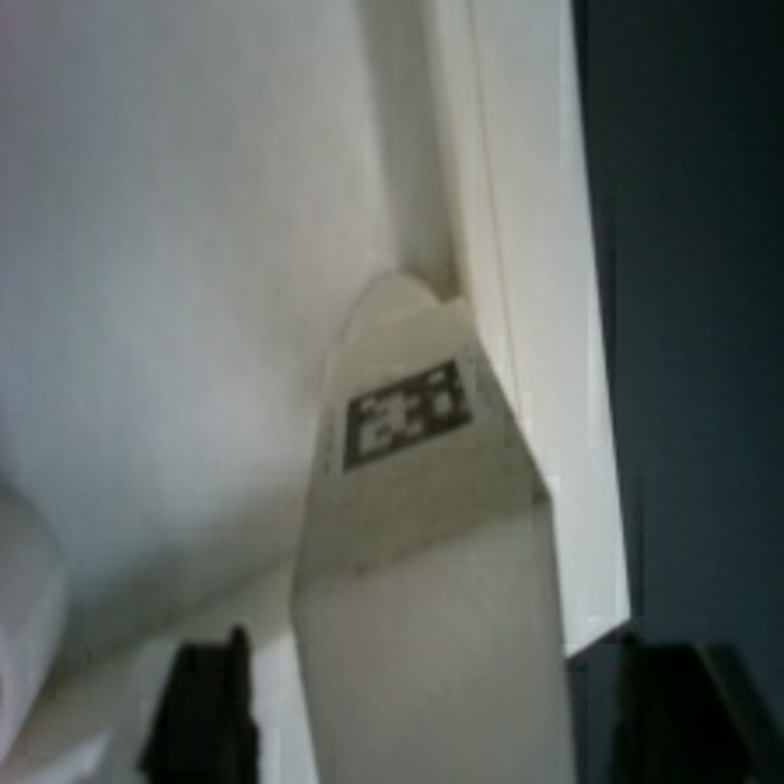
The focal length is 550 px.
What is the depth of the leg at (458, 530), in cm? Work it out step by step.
Real size: about 3.1 cm
Endpoints: (300, 544), (551, 522)
Apparent size = sqrt((551 - 300)^2 + (544 - 522)^2) = 252 px
Distance from the camera = focal length * real size / apparent size = 550 * 3.1 / 252 = 6.8 cm
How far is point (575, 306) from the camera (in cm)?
12.5
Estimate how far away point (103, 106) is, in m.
0.136
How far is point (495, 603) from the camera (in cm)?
6.5
